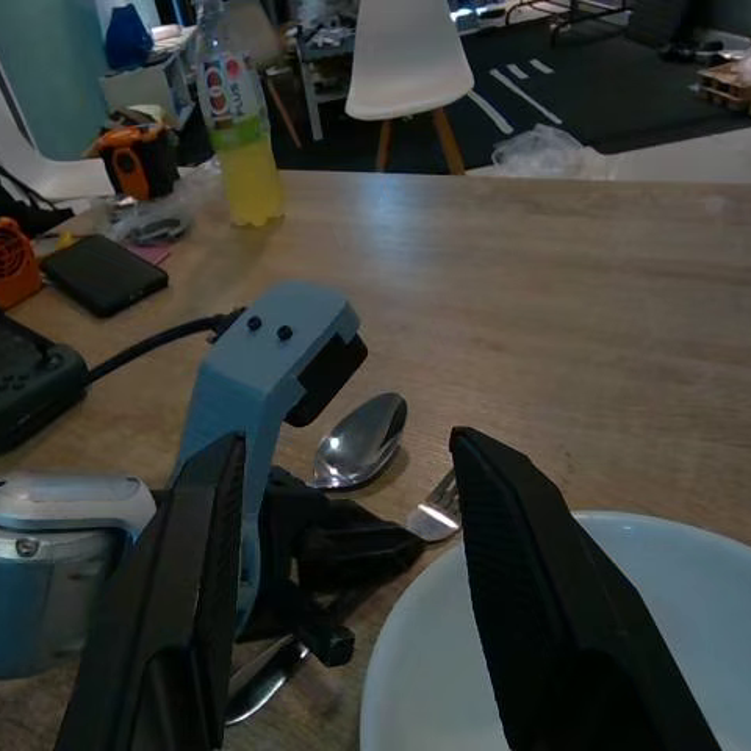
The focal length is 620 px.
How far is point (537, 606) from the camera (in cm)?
7.1
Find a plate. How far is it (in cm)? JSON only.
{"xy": [709, 587], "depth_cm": 19.1}
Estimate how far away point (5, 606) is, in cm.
17.5
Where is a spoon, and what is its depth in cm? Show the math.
Position in the image: (359, 449)
Opposite edges: (339, 424), (384, 470)
Apparent size = √((384 - 339)² + (470 - 424)²) = 64 px
True size ≈ 3.4 cm
Depth = focal length · true size / apparent size = 620 · 3.4 / 64 = 32.9 cm
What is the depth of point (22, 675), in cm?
18.6
